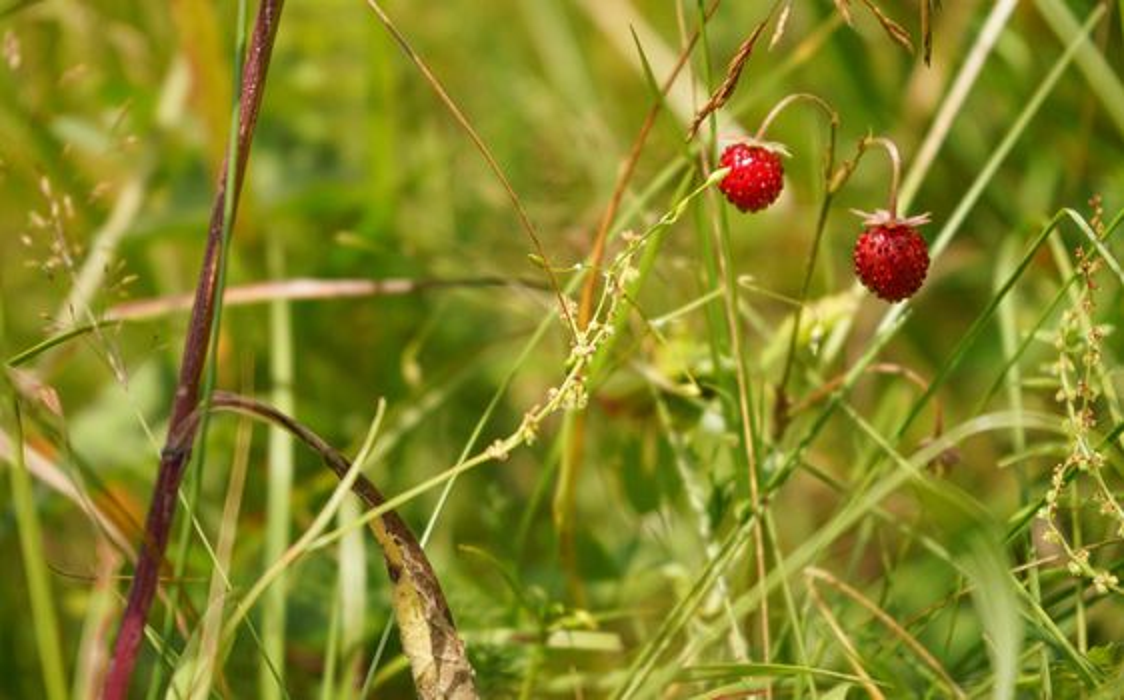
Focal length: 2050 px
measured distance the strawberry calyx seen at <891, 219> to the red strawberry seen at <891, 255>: 7 millimeters
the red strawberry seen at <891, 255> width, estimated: 10 millimeters
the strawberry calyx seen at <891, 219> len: 12 millimeters
